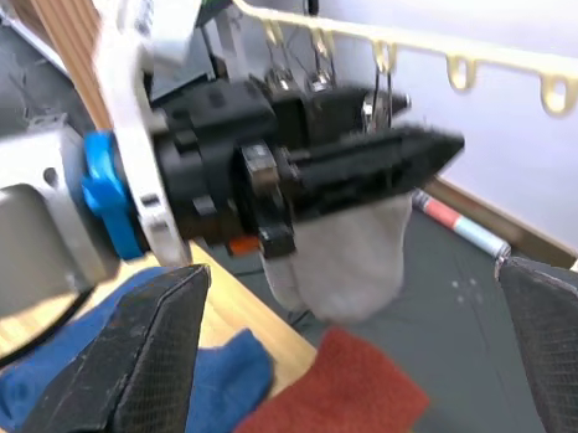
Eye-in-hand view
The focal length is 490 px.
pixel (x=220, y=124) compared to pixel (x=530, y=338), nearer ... Pixel (x=530, y=338)
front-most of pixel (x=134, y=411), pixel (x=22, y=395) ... Pixel (x=134, y=411)
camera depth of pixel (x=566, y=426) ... 76 mm
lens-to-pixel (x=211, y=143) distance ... 165 mm
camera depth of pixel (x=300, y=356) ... 367 mm
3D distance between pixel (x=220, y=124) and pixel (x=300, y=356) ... 247 mm
